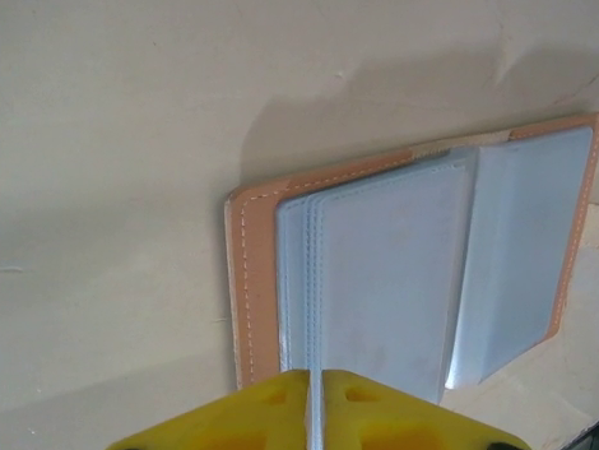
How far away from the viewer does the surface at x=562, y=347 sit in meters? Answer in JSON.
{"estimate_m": 0.260}

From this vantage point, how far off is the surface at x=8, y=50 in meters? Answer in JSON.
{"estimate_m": 0.087}

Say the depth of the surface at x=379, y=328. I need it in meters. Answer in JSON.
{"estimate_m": 0.152}

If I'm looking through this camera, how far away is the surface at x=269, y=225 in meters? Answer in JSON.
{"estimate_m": 0.124}

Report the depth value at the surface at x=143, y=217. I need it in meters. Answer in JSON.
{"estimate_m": 0.111}

